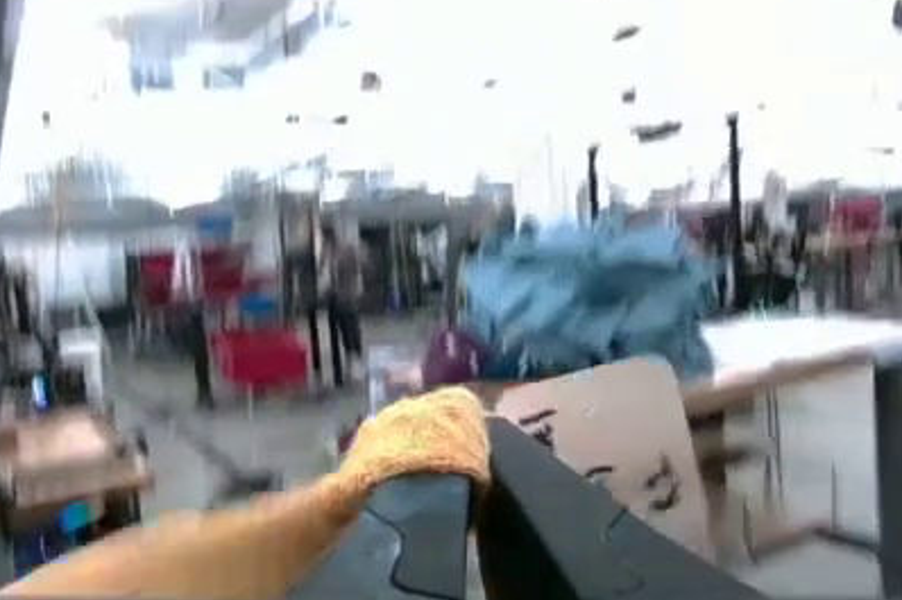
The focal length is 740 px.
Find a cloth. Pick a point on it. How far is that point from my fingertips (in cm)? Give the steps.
Where the fingertips would meet: at (461, 457), depth ≈ 10.9 cm
Cloth: at (588, 295), depth ≈ 161.7 cm
Ahead = object depth - fingertip depth = 161.7 - 10.9 = 150.8 cm
Right of the fingertips ≈ 42.5 cm
Down from the fingertips ≈ -10.0 cm
Straight-line distance = √(ahead² + right² + down²) = √(150.8² + 42.5² + (-10.0)²) = 157.0 cm
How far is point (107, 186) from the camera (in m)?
5.23
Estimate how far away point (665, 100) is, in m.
4.81
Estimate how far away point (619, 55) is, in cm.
481.5
